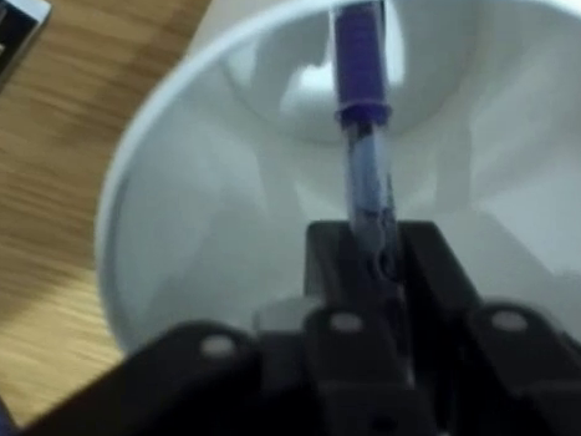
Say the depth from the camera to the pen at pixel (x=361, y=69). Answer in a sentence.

Judging by eye, the pen at pixel (x=361, y=69) is 16.8 centimeters from the camera.

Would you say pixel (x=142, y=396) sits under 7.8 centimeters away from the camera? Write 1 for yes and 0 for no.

0

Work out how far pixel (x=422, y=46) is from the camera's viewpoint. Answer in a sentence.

Looking through the camera, pixel (x=422, y=46) is about 21.7 centimeters away.

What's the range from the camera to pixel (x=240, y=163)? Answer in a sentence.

The z-distance from the camera to pixel (x=240, y=163) is 20.6 centimeters.

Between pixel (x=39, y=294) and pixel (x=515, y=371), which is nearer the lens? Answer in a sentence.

From the camera's viewpoint, the closer of pixel (x=515, y=371) and pixel (x=39, y=294) is pixel (x=515, y=371).

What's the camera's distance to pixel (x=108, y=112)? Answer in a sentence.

The picture puts pixel (x=108, y=112) at a depth of 22.6 centimeters.

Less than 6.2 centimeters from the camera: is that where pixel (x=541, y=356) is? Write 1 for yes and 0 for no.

0

